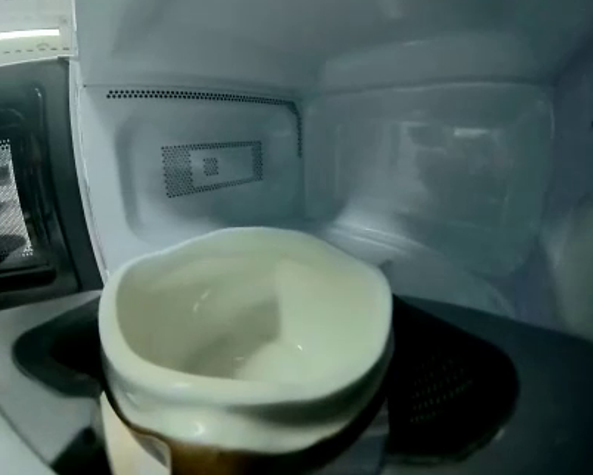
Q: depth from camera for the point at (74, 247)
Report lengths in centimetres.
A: 13.8
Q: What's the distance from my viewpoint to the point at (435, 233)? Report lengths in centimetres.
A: 24.2
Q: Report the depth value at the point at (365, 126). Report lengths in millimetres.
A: 241
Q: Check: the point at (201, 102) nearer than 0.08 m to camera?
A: No
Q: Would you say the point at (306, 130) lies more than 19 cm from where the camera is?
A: Yes
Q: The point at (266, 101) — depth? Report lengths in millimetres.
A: 230
